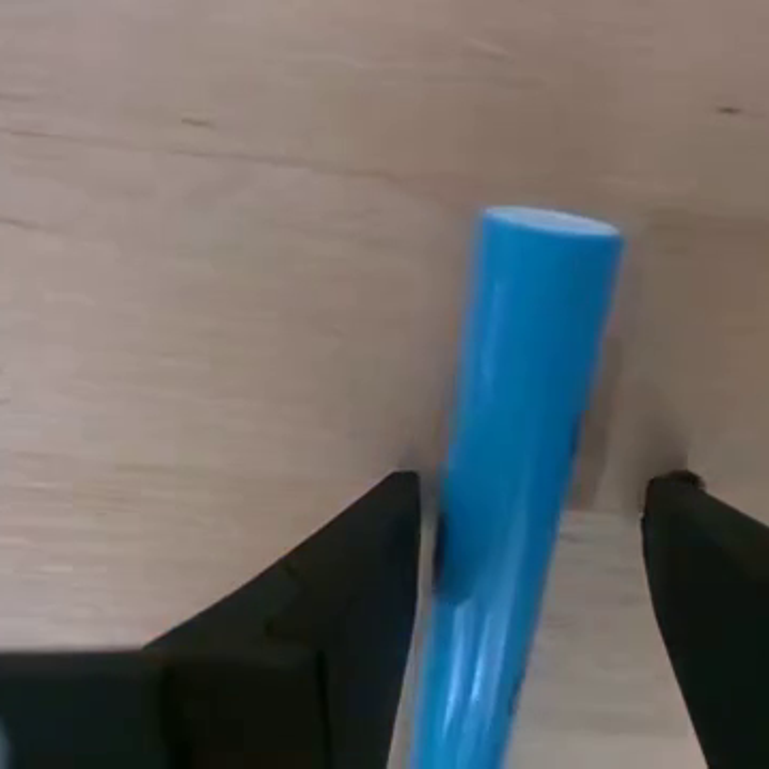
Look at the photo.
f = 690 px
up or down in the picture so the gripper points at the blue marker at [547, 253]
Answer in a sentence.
It has to go up to point at the blue marker.
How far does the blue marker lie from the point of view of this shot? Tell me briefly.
8.0 cm, roughly.
